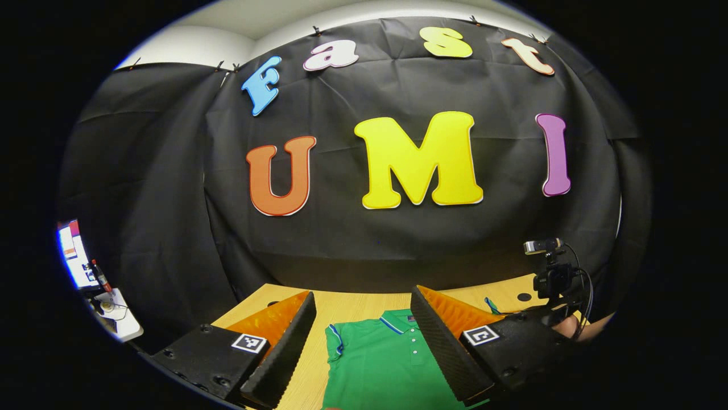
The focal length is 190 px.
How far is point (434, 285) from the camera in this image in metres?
0.54
